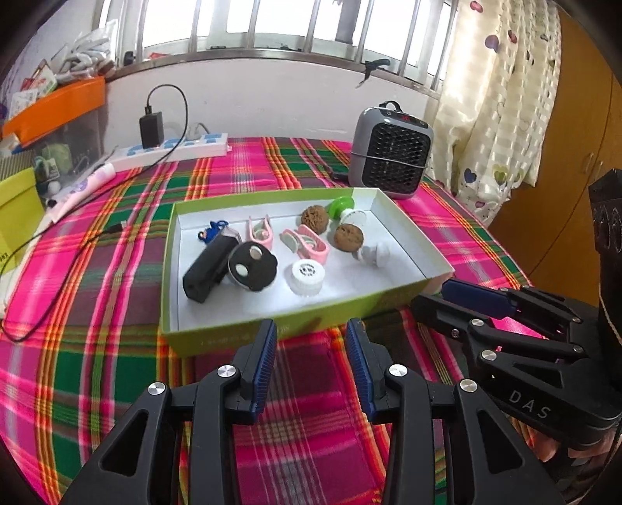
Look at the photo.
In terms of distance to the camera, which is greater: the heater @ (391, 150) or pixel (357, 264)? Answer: the heater @ (391, 150)
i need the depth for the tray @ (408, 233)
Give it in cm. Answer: about 24.8 centimeters
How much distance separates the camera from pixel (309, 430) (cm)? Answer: about 12.3 centimeters
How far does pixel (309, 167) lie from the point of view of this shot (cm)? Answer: about 38.5 centimeters
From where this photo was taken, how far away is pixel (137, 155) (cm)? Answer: about 31.7 centimeters
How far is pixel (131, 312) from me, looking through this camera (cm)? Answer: about 15.4 centimeters
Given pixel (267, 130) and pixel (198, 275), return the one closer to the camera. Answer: pixel (198, 275)
